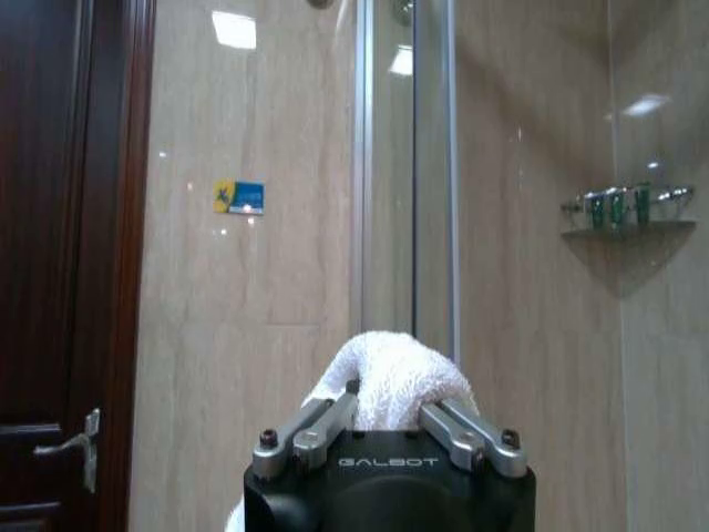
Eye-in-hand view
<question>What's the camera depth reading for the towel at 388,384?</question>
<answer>approx. 168 millimeters</answer>
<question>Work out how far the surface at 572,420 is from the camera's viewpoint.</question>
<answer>approx. 1078 millimeters</answer>
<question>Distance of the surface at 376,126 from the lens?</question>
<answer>approx. 985 millimeters</answer>
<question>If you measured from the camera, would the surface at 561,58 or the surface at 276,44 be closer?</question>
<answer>the surface at 276,44</answer>
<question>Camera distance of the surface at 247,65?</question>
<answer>approx. 957 millimeters</answer>
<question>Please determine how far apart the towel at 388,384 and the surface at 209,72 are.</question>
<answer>approx. 963 millimeters</answer>
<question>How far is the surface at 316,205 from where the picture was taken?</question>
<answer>approx. 971 millimeters</answer>
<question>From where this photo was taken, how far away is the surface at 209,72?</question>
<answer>approx. 935 millimeters</answer>
